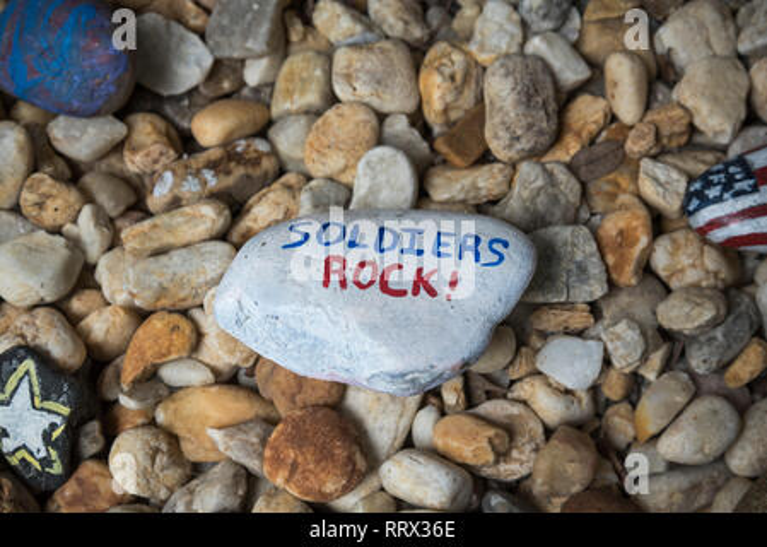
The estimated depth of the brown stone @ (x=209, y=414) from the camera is 0.362 meters.
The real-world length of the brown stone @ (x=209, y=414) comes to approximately 0.039 meters.
